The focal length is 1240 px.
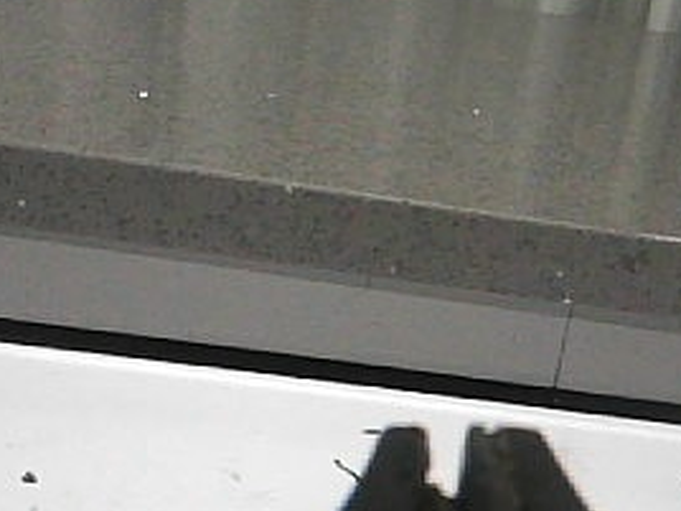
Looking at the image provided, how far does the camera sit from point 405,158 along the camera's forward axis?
62.9cm

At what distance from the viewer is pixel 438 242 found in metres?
0.575

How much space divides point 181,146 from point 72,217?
0.060 meters

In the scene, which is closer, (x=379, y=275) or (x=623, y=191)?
(x=379, y=275)

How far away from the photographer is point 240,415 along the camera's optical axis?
1.840ft

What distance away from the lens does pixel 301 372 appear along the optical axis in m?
0.612

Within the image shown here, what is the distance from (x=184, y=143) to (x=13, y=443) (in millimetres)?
164

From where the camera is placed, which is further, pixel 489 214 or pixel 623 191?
pixel 623 191

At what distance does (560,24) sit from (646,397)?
0.582 metres

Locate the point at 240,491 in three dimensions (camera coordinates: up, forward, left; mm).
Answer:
(-94, 504, 39)

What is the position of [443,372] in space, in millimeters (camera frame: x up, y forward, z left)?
(-57, 611, -51)

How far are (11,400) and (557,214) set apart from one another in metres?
0.255

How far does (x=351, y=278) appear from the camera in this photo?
0.590 m

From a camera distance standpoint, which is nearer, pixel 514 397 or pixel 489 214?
pixel 489 214

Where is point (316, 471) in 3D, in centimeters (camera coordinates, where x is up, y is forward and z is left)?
(-9.0, 52.5, 1.0)

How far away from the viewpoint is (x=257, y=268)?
590 mm

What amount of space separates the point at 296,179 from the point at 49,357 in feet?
0.460

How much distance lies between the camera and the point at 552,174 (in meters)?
0.644

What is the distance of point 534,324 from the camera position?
59.6 centimetres

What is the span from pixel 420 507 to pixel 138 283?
49.9 cm

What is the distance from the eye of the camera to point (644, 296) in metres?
0.580
